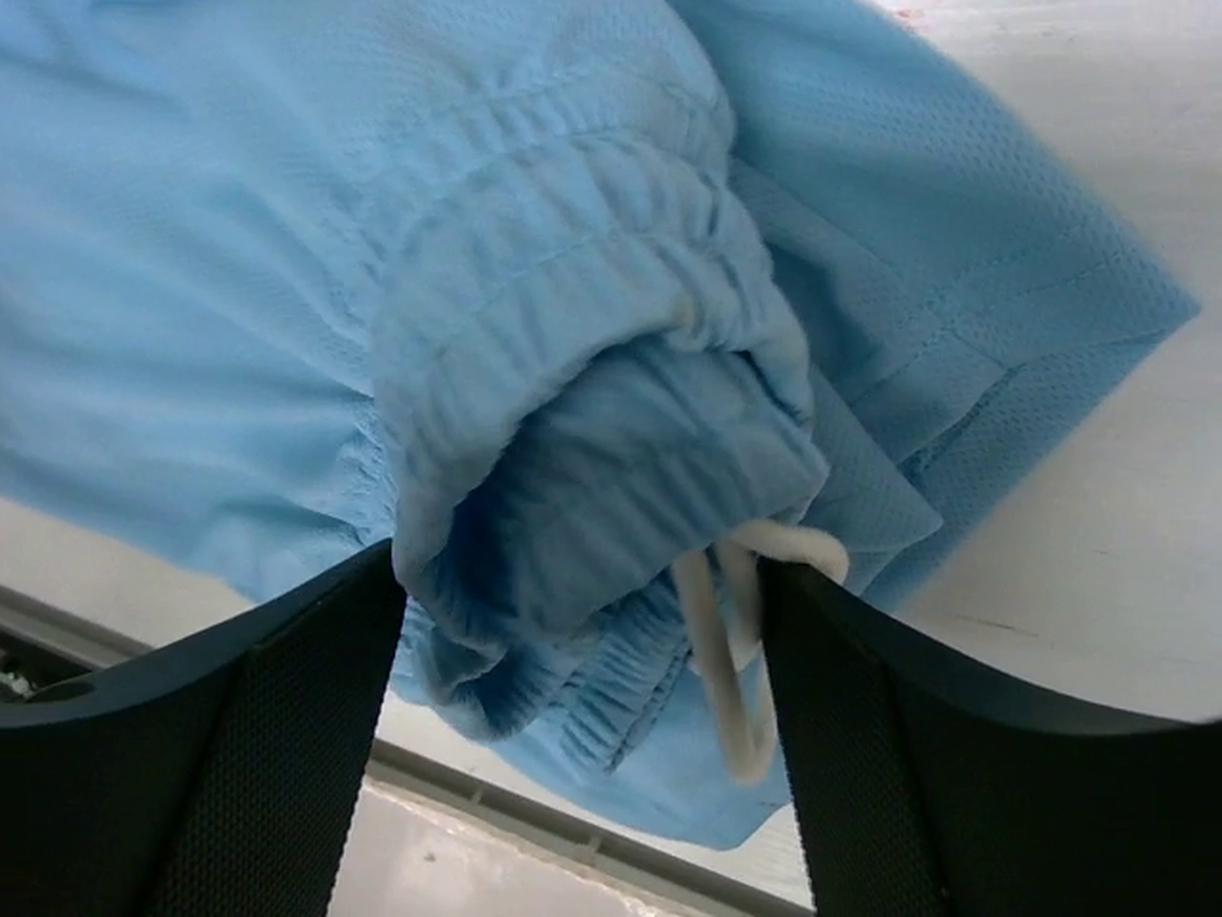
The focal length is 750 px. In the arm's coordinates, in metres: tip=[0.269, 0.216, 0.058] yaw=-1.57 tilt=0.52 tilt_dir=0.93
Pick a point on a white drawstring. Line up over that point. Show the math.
White drawstring: pixel (736, 650)
Going straight down, the gripper lands at: (579, 553)
Gap right in the image ~ 0.035 m
Gap up in the image ~ -0.004 m
Image right, in the arm's axes = (cos(yaw), sin(yaw)) = (cos(-1.57), sin(-1.57)) = (0.001, -1.000)
Image up, in the arm's axes = (-sin(yaw), cos(yaw)) = (1.000, 0.001)
Move = gap right * image right + gap up * image up = 0.035 * (0.001, -1.000) + (-0.004) * (1.000, 0.001) = (-0.004, -0.035) m
Target = tip + move = (0.269, 0.216) + (-0.004, -0.035) = (0.265, 0.181) m
Distance to move = sqrt((-0.004)**2 + (-0.035)**2) = 0.035 m
Lined up before moving (within 0.02 m)? 0.035 >= 0.02, so no
